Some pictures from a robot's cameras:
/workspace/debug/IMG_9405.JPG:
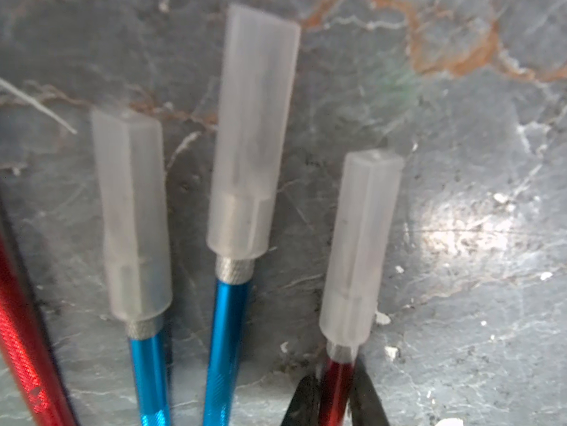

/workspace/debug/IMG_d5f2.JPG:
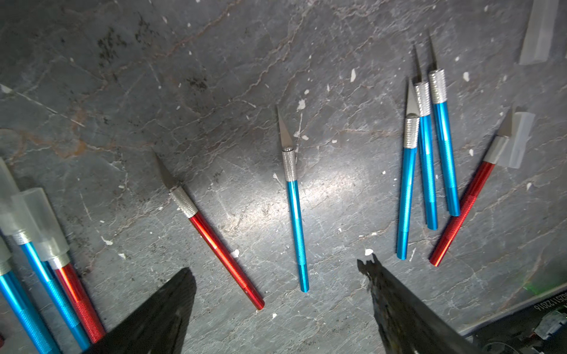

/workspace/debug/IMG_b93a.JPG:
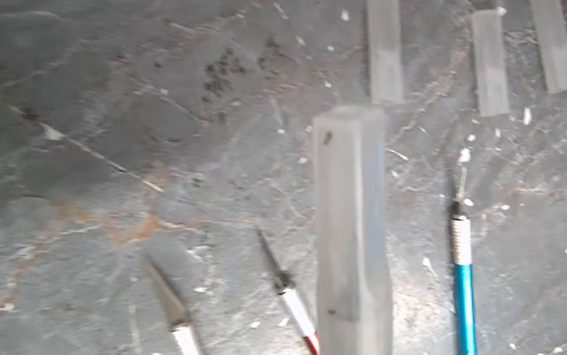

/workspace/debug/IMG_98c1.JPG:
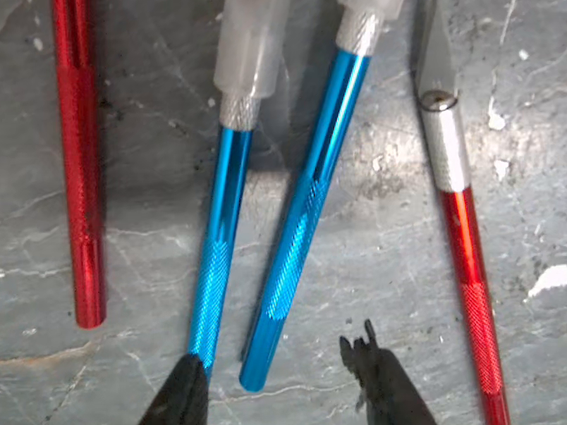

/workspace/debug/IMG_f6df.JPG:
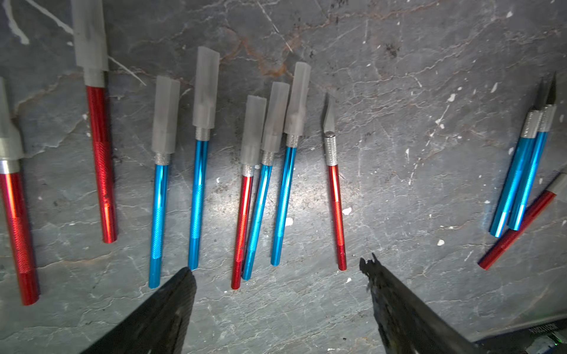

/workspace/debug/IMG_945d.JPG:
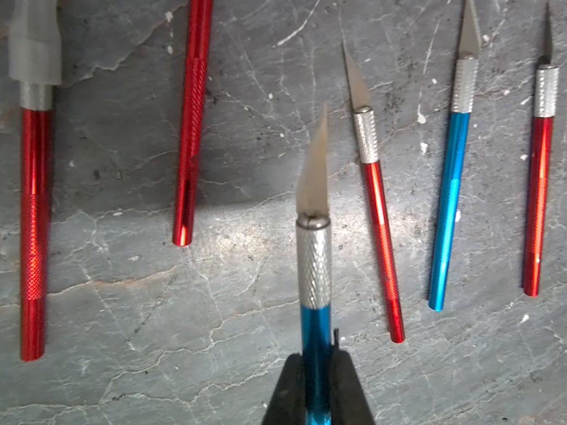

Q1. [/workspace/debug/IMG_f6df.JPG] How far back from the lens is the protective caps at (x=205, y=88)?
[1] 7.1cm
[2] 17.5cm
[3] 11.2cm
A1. 3

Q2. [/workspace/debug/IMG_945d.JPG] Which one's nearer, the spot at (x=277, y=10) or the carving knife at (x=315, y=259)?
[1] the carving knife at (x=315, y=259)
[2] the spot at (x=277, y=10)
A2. 1

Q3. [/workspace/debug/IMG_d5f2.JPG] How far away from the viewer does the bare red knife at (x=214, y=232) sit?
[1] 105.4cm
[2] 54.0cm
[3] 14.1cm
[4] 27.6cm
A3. 3

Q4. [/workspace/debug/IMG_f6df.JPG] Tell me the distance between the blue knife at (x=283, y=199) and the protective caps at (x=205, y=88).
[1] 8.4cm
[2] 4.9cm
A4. 1

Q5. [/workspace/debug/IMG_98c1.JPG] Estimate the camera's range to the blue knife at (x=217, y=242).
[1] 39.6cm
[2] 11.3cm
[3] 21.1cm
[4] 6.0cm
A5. 2

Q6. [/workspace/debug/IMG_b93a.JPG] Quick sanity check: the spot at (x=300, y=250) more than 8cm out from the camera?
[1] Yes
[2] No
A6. 1

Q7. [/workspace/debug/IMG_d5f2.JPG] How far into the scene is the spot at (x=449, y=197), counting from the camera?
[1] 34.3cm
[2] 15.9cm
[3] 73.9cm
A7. 2

